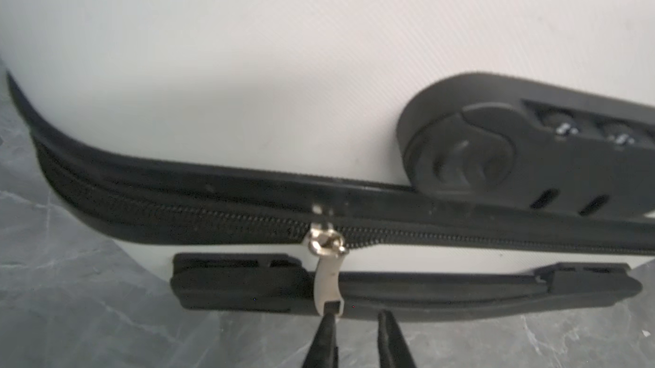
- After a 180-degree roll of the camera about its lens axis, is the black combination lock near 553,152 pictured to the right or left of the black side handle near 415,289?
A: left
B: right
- A
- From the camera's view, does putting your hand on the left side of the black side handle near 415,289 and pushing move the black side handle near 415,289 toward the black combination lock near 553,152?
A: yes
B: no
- A
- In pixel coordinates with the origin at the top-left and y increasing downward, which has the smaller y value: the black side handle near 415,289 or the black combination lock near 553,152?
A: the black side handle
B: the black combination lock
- B
